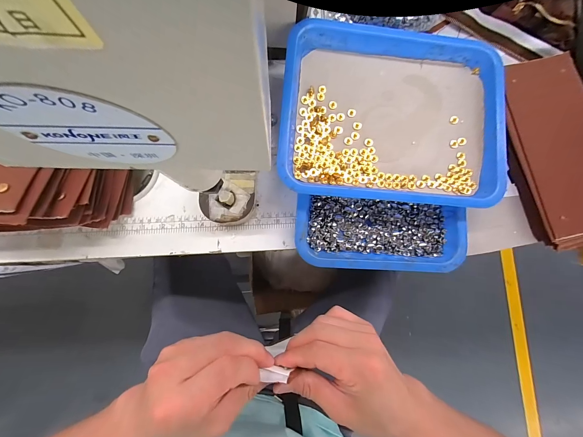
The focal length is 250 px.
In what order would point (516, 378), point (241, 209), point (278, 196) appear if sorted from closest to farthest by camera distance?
point (241, 209) < point (278, 196) < point (516, 378)

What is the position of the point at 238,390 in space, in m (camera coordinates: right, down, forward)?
(-0.045, 0.145, 0.212)

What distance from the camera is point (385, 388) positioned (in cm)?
20.6

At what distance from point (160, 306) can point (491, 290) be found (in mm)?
1334

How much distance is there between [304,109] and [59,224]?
318 mm

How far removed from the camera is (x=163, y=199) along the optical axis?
34.8 cm

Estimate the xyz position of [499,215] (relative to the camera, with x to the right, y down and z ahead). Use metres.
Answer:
(0.300, -0.004, 0.363)

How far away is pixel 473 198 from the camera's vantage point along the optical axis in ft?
1.034

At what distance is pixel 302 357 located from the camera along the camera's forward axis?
0.221m

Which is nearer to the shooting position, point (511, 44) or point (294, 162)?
point (294, 162)

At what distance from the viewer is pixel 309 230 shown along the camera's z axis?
13.31 inches

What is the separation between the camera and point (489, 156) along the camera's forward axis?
1.052 ft

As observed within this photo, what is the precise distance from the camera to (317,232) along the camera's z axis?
33.8 centimetres

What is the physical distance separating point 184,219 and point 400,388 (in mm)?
309

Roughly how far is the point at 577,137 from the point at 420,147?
8.57 inches

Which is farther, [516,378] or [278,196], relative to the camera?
[516,378]

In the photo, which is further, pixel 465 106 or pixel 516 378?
pixel 516 378

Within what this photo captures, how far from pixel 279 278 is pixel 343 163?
61.1 centimetres

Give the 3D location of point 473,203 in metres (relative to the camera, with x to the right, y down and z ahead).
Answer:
(0.224, -0.018, 0.309)

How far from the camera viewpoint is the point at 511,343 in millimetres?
1024

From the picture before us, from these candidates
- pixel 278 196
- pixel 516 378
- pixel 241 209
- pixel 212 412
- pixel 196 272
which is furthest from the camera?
pixel 516 378

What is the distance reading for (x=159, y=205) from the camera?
346 millimetres

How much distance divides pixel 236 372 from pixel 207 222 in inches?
8.18
